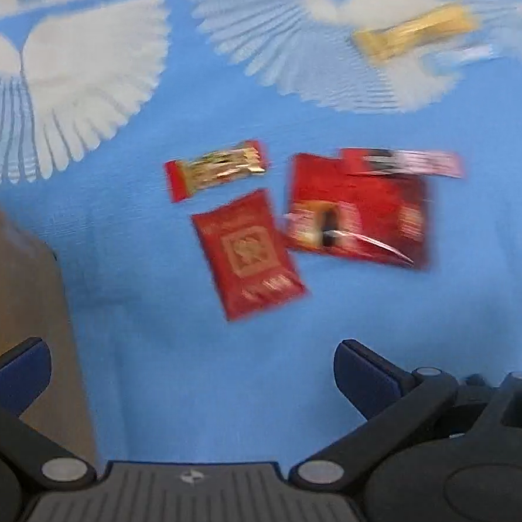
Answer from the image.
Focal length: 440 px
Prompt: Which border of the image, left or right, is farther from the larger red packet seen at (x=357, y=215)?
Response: left

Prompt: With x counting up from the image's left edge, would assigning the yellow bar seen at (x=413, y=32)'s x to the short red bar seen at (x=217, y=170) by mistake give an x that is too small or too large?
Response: too large

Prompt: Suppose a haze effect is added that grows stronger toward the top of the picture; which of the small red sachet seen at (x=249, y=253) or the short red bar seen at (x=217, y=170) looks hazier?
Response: the short red bar

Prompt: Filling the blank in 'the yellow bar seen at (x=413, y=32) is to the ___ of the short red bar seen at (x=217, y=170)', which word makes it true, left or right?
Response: right

